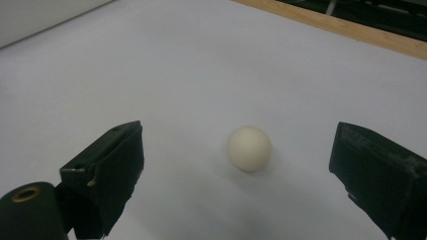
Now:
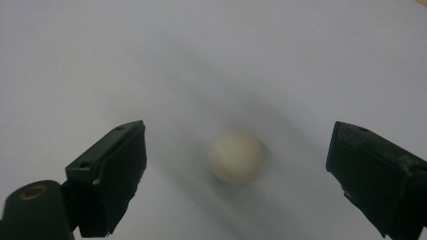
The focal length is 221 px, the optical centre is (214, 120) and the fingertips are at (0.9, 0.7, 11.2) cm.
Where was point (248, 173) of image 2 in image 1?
[258, 163]
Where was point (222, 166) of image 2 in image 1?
[235, 155]
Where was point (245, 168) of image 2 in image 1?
[255, 158]
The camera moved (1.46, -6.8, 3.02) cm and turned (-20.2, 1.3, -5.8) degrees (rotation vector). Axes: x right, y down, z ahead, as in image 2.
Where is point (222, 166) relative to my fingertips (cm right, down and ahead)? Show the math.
Same point in image 1: (235, 155)
Lens distortion: small
Corrected for the turn = (235, 155) rotated by (20.2, -1.3, 5.8) degrees = (230, 78)
Shift in y = 78 − 166 = -88 px
Pixels from centre = 78 − 120 = -42 px
Depth = (focal length × move down − pixels from centre × move ahead) ÷ shift = (221 × (-6.8) − (-42) × 3.02) ÷ (-88) = (-1502.8 − (-126.84)) ÷ (-88) = -1375.96 ÷ (-88) = 15.6 cm
Right of the camera = (x − centre x) × depth ÷ focal length = (222 − 214) × 15.6 ÷ 221 = 0.6 cm
Down from the camera = (y − centre y) × depth ÷ focal length = (166 − 120) × 15.6 ÷ 221 = 3.2 cm
Offset = (right, down, depth) − fingertips = (0.6, 3.2, 15.6) − (0.9, 0.7, 11.2) = (-0.3, 2.5, 4.4) cm
Would closing now pinch that exact spot? no
